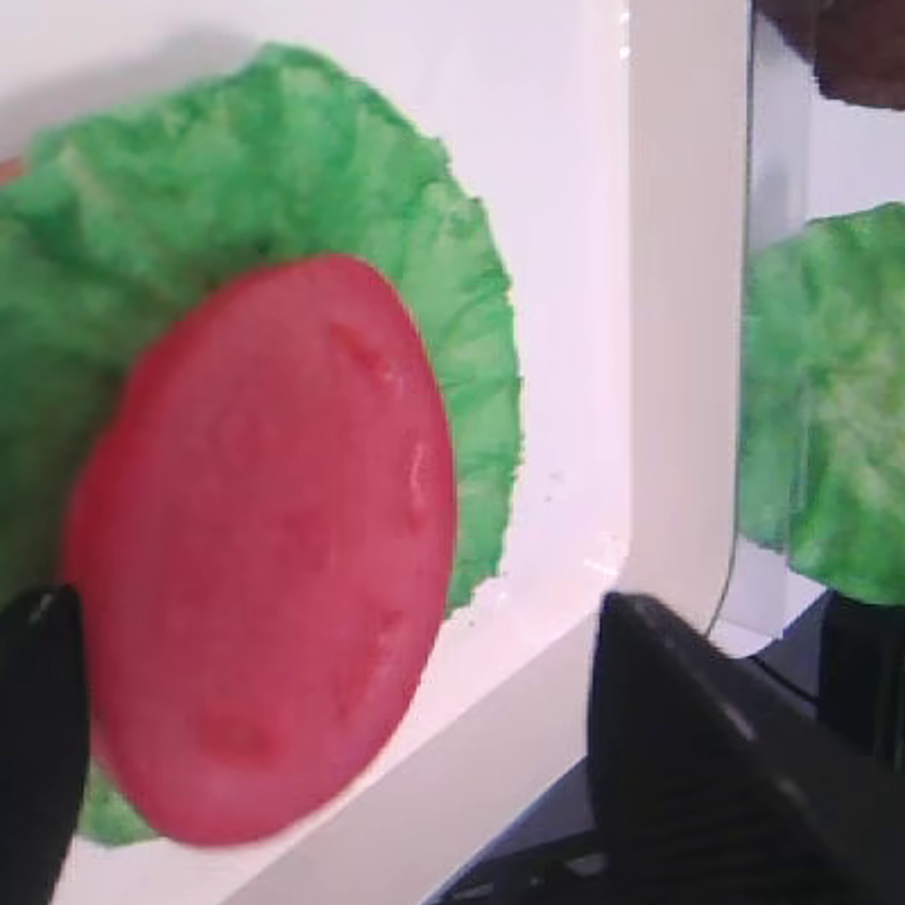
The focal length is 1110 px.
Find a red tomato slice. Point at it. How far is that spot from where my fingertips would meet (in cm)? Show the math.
Where the fingertips would meet: pixel (342, 635), depth ~ 12.1 cm
Red tomato slice: pixel (263, 519), depth ~ 12.8 cm
Ahead = object depth - fingertip depth = 12.8 - 12.1 = 0.7 cm
Right of the fingertips ~ -0.9 cm
Down from the fingertips ~ -1.2 cm
Straight-line distance = sqrt(ahead**2 + right**2 + down**2) = sqrt(0.7**2 + (-0.9)**2 + (-1.2)**2) = 1.7 cm
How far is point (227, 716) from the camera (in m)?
0.13
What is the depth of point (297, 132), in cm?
15.5
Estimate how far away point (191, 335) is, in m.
0.13
